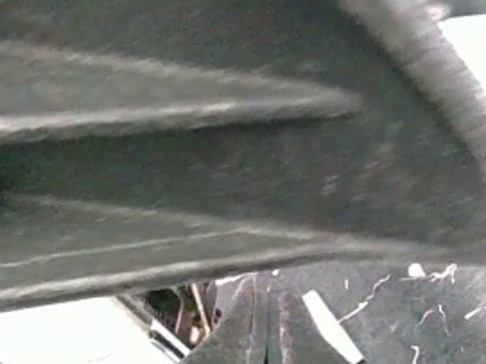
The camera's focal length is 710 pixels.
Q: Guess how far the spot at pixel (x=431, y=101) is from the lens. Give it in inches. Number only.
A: 2.8
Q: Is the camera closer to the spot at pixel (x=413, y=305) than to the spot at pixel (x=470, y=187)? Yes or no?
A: no
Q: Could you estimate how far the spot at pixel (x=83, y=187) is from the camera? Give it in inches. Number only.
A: 3.2
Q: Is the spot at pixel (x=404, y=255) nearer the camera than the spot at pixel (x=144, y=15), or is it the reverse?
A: spot at pixel (x=144, y=15)
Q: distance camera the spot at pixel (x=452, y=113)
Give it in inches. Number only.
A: 2.8
